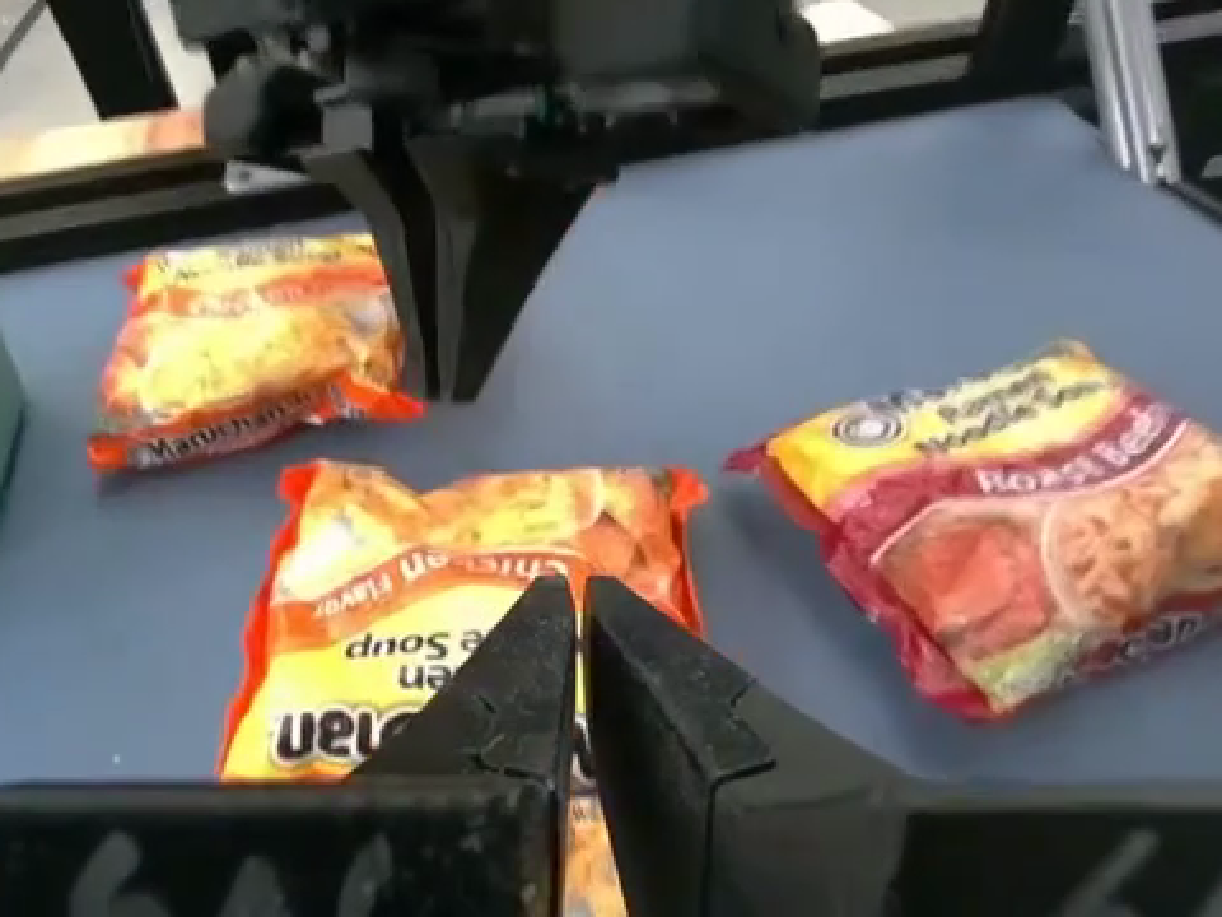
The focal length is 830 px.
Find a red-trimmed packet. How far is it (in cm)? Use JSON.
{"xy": [1050, 526], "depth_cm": 21.4}
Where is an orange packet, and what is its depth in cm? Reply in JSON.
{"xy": [258, 345], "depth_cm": 30.1}
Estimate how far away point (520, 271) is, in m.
0.23
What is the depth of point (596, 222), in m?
0.41
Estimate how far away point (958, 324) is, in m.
0.34
